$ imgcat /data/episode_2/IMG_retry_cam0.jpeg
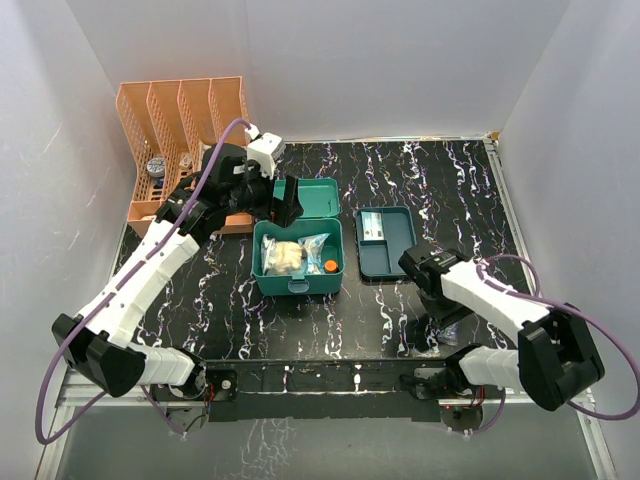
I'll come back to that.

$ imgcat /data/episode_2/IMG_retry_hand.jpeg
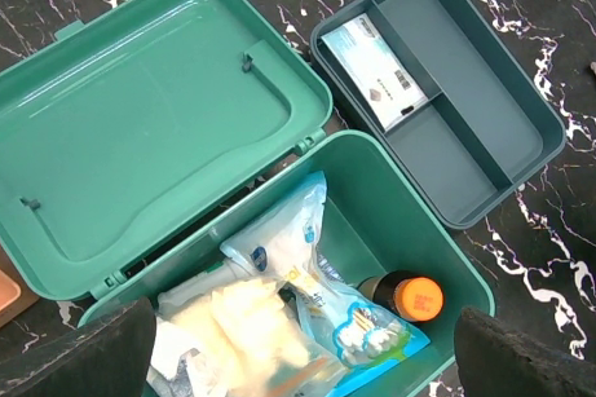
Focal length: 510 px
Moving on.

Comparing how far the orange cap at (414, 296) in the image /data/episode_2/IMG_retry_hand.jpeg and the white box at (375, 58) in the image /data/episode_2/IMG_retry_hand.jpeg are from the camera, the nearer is the orange cap.
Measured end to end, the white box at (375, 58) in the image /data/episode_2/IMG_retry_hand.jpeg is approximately 0.098m.
